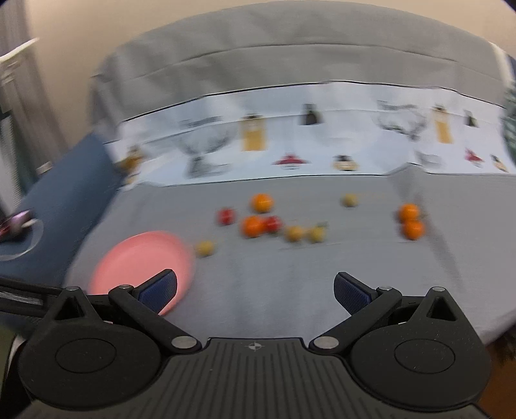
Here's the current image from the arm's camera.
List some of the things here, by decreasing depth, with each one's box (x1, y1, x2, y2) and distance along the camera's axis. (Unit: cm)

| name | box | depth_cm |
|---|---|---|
| orange fruit | [251, 193, 274, 213] | 47.5 |
| red apple | [217, 208, 236, 226] | 47.5 |
| yellow-green fruit | [342, 193, 359, 207] | 45.9 |
| red apple | [265, 216, 283, 233] | 43.3 |
| orange fruit | [241, 216, 265, 238] | 43.2 |
| yellow-green fruit | [195, 240, 215, 258] | 42.5 |
| pink plate | [89, 231, 194, 315] | 41.6 |
| yellow-green fruit | [285, 226, 304, 242] | 41.2 |
| yellow-green fruit | [308, 226, 326, 243] | 40.6 |
| orange fruit | [398, 203, 420, 223] | 39.6 |
| orange fruit | [402, 220, 425, 240] | 36.7 |

